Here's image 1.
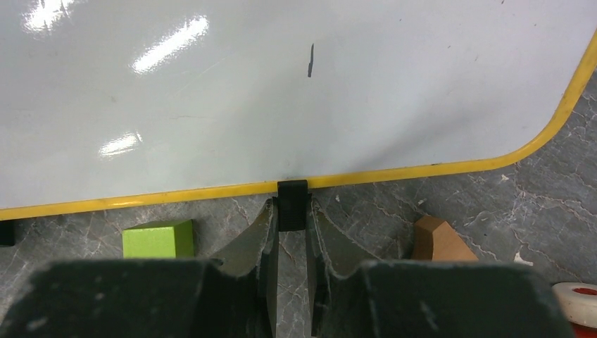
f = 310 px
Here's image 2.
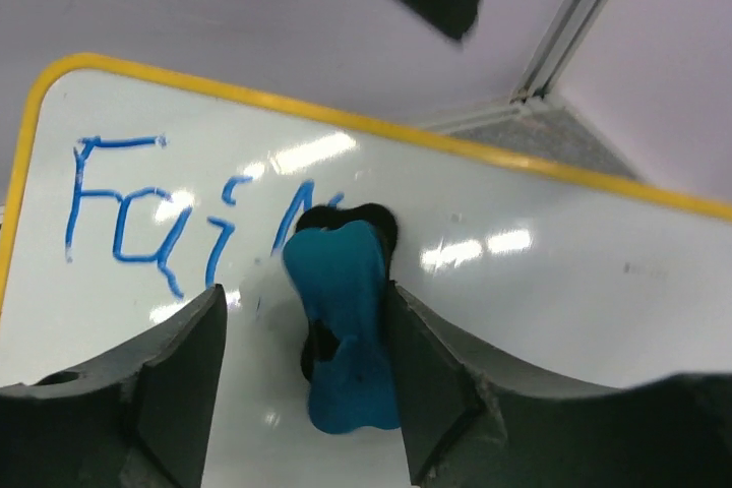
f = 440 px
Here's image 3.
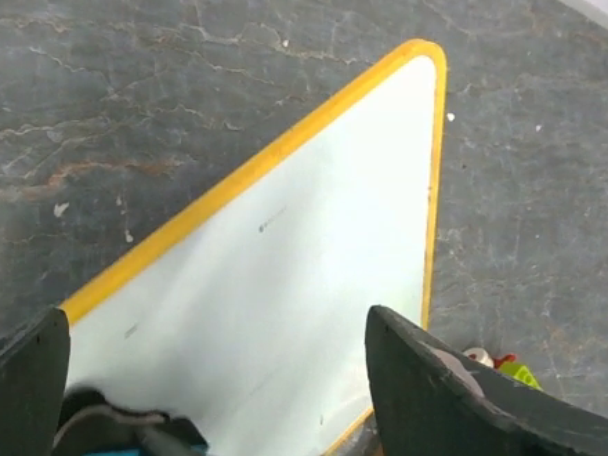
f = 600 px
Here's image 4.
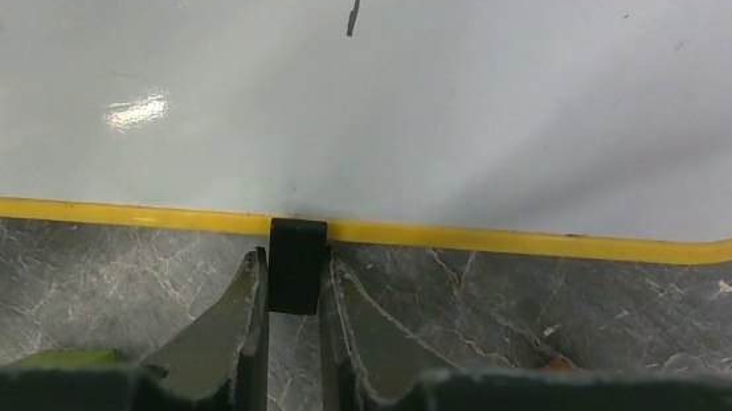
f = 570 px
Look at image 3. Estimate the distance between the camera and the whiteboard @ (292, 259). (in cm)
around 25.8 cm
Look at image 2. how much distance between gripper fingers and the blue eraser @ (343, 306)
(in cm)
around 1.4 cm
